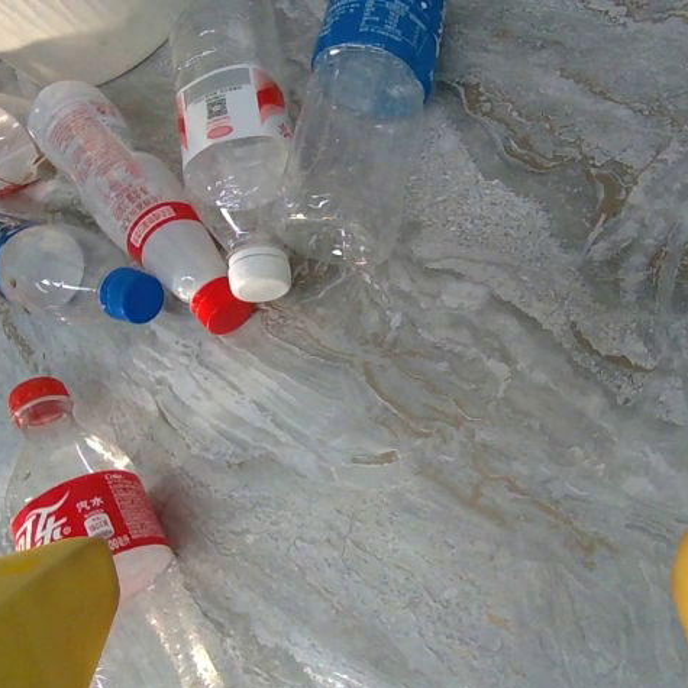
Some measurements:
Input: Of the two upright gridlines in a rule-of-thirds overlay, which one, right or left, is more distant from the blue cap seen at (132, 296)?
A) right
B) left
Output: A) right
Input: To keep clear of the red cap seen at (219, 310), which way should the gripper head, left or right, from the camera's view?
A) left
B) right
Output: B) right
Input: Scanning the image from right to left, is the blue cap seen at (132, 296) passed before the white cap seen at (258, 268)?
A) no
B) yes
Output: A) no
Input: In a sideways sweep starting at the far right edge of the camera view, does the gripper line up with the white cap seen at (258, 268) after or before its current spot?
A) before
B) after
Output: B) after
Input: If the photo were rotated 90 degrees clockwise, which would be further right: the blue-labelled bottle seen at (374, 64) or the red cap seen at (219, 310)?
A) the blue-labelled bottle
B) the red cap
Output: A) the blue-labelled bottle
